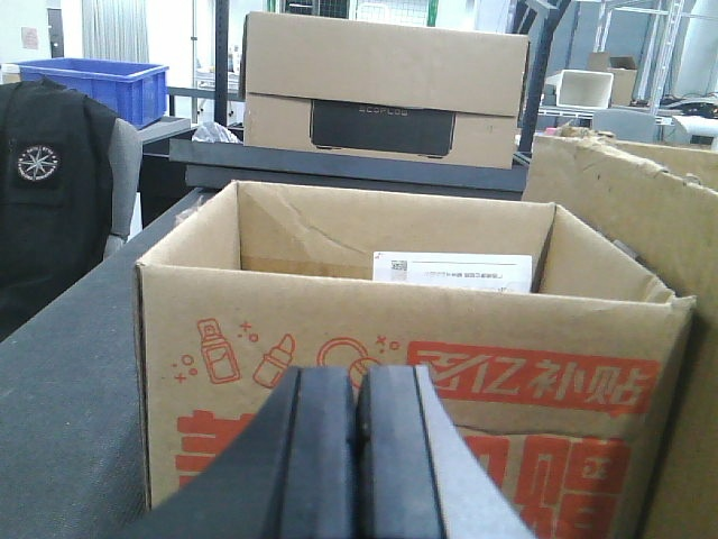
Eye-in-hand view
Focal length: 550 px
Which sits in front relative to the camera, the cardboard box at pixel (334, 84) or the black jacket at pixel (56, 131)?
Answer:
The cardboard box
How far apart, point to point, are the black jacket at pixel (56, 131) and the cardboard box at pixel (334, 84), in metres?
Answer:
0.546 metres
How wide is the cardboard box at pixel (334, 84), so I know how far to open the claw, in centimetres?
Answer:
20.7 centimetres
